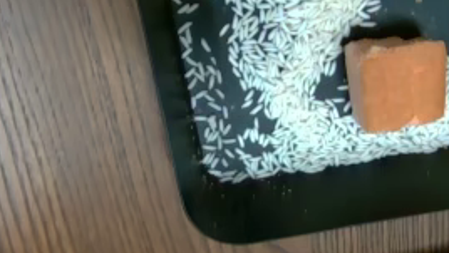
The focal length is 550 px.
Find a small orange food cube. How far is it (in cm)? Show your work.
Position in the image: (394, 66)
Endpoints: (349, 87), (444, 81)
Apparent span = sqrt((444 - 349)^2 + (87 - 81)^2) = 95 px
Real span ≈ 3.9 cm
Depth = focal length * real span / apparent span = 550 * 3.9 / 95 = 22.6 cm
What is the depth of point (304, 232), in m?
0.26
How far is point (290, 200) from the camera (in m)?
0.26
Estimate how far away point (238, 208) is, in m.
0.27
